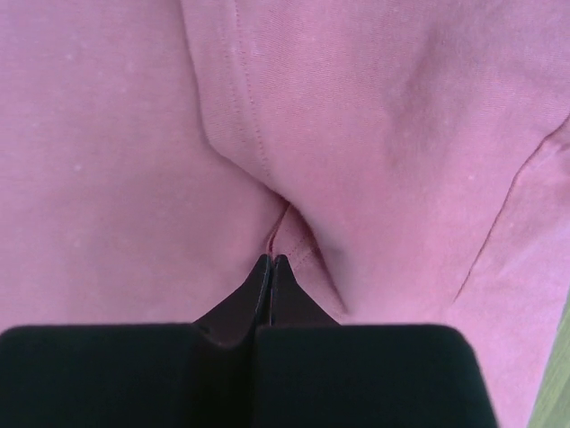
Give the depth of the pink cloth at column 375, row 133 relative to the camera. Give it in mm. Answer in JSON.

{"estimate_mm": 152}

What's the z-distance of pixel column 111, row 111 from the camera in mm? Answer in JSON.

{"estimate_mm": 138}

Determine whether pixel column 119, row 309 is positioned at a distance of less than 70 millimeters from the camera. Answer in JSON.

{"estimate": false}

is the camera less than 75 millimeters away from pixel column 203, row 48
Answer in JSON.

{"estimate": false}

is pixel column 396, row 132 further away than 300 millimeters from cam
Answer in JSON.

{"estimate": false}

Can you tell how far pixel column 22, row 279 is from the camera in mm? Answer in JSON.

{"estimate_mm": 150}

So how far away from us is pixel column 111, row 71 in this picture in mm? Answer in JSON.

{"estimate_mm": 135}

